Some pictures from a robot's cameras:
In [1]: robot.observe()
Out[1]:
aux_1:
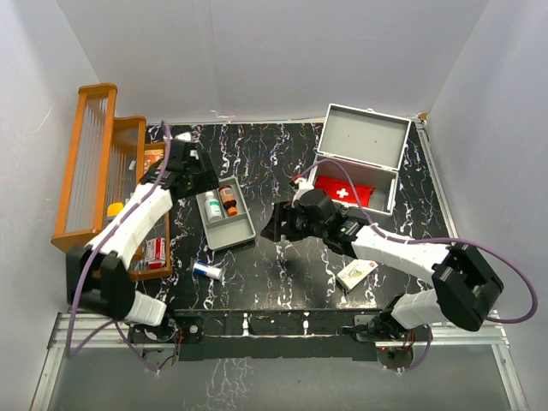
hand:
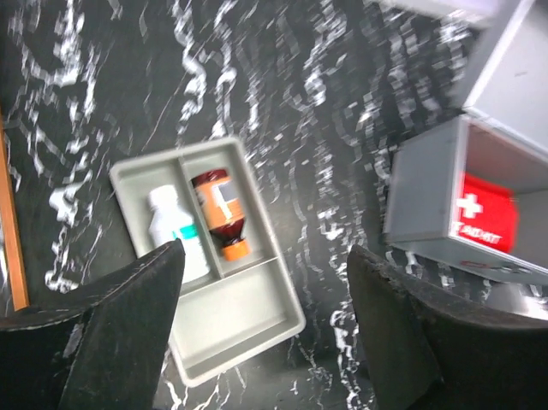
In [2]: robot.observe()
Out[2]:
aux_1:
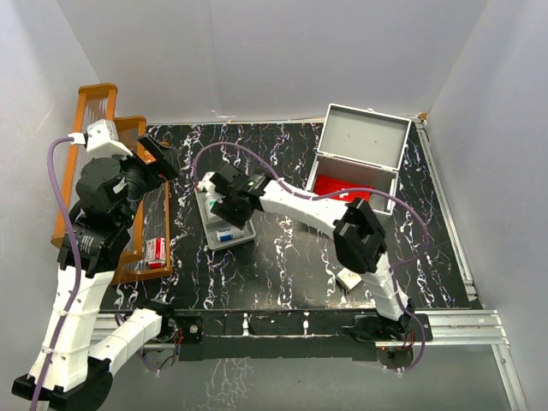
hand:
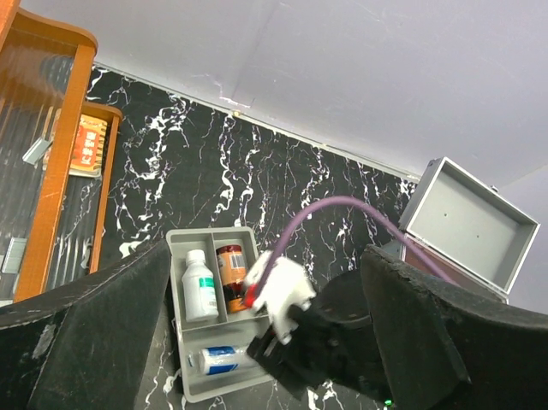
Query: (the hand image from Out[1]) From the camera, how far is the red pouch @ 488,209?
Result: 48.8 centimetres
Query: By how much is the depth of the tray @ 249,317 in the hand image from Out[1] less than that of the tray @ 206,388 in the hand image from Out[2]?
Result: 6.6 centimetres
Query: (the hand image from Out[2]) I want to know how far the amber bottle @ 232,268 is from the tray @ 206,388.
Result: 17.0 centimetres
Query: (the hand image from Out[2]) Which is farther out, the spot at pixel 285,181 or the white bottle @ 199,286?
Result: the spot at pixel 285,181
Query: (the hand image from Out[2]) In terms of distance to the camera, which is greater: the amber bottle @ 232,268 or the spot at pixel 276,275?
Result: the amber bottle @ 232,268
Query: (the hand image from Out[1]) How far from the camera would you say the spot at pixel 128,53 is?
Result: 38.8 centimetres
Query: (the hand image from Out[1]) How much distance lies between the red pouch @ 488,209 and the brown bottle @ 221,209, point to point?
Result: 39.6 centimetres
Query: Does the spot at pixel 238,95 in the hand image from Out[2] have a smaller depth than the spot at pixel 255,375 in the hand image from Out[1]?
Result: no
